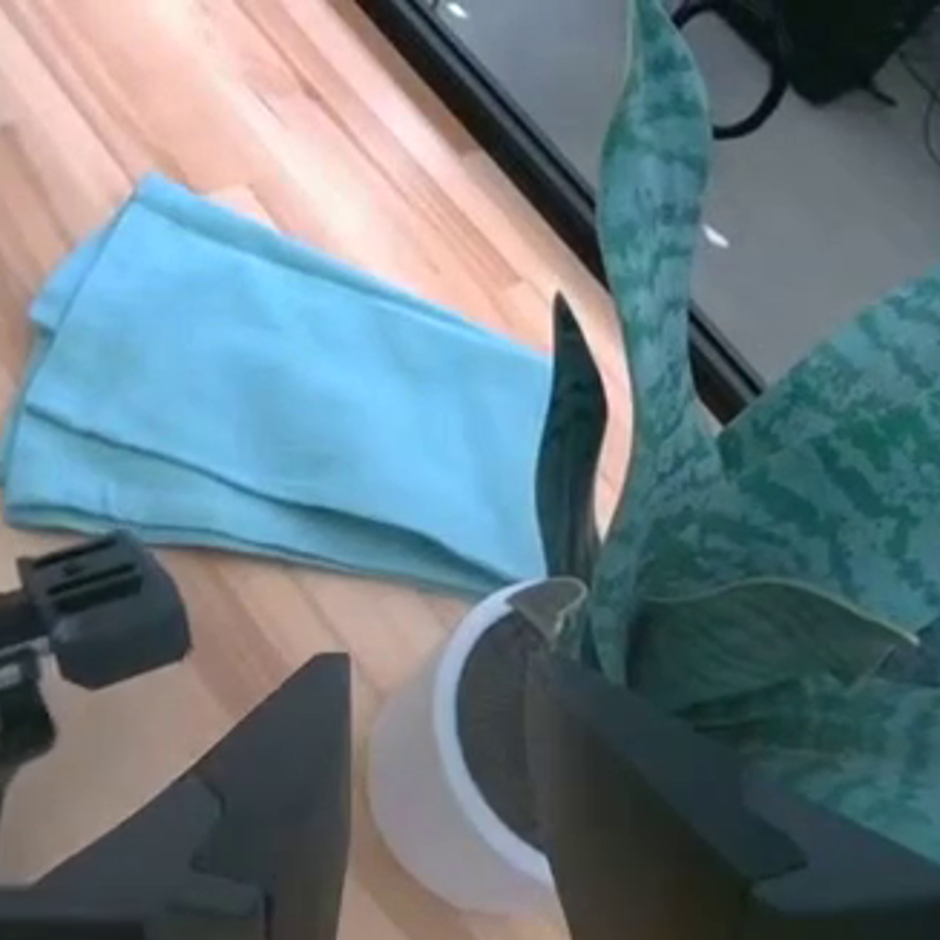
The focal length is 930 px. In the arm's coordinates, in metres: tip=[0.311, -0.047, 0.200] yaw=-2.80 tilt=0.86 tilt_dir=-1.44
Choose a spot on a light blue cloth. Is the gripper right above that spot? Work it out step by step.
Light blue cloth: at (271, 412)
Where the gripper would land: (239, 881)
Gap right in the picture ≈ 0.001 m
Gap up in the picture ≈ 0.170 m
Picture right, in the arm's axes = (cos(yaw), sin(yaw)) = (cos(-2.80), sin(-2.80)) = (-0.942, -0.335)
Picture up, in the arm's axes = (-sin(yaw), cos(yaw)) = (0.335, -0.942)
Move = gap right · picture right + gap up · picture up = 0.001 · (-0.942, -0.335) + 0.170 · (0.335, -0.942) = (0.056, -0.160) m
New position = tip + move = (0.311, -0.047) + (0.056, -0.160) = (0.367, -0.207) m
Length of the move = √(0.056² + (-0.160)²) = 0.170 m
Lined up (within 0.02 m)? 0.170 ≥ 0.02, so no
